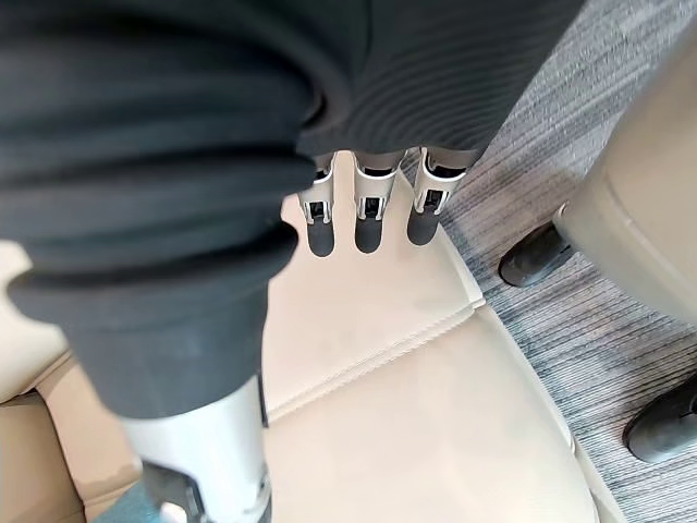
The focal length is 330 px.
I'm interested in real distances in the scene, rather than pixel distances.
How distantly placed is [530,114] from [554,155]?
7.5 centimetres

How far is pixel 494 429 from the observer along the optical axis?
10.00 inches

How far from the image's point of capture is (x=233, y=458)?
0.063 m

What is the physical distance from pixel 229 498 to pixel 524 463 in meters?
0.266

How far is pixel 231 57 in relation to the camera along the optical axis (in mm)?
40

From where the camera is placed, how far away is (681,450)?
1.506 ft

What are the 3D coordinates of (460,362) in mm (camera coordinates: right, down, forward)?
(96, 69, 264)

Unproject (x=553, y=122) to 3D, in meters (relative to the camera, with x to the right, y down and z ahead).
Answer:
(0.330, -0.236, 0.508)

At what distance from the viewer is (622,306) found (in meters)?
0.493

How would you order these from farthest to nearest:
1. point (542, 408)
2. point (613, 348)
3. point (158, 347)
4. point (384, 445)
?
point (613, 348), point (542, 408), point (384, 445), point (158, 347)

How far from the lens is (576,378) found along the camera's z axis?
52.6 cm

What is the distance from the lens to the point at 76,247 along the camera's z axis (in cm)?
4.4

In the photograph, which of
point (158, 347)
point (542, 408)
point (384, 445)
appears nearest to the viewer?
point (158, 347)

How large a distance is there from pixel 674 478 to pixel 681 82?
1.977 ft

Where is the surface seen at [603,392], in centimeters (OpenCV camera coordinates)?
(41.1, 18.2, 51.2)

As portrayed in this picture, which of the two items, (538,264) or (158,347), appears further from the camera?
(538,264)

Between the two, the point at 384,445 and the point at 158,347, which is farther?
the point at 384,445

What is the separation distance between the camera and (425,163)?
0.127 m

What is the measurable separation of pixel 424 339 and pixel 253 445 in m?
0.211

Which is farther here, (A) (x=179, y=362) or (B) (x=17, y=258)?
(B) (x=17, y=258)

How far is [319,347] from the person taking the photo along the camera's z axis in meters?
0.265

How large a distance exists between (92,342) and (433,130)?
0.261 ft

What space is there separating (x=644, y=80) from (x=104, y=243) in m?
0.677
